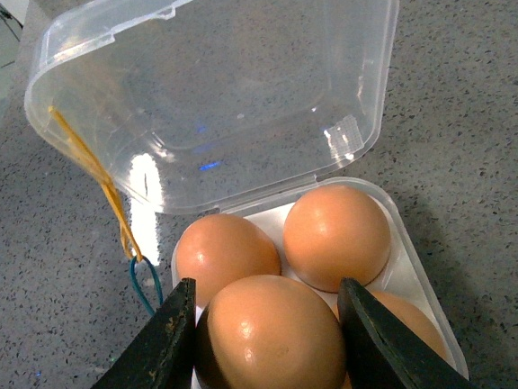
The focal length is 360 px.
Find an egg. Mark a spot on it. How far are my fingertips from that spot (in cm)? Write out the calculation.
Where the fingertips would meet: at (259, 291), depth ≈ 10.0 cm
Egg: at (271, 359), depth ≈ 7.8 cm
Forward = object depth - fingertip depth = 7.8 - 10.0 = -2.2 cm
Right of the fingertips ≈ 0.1 cm
Down from the fingertips ≈ 1.0 cm
Distance = sqrt(forward^2 + right^2 + down^2) = sqrt((-2.2)^2 + 0.1^2 + 1.0^2) = 2.4 cm
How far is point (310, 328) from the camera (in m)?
0.083
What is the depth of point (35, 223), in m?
0.268
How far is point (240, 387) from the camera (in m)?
0.079
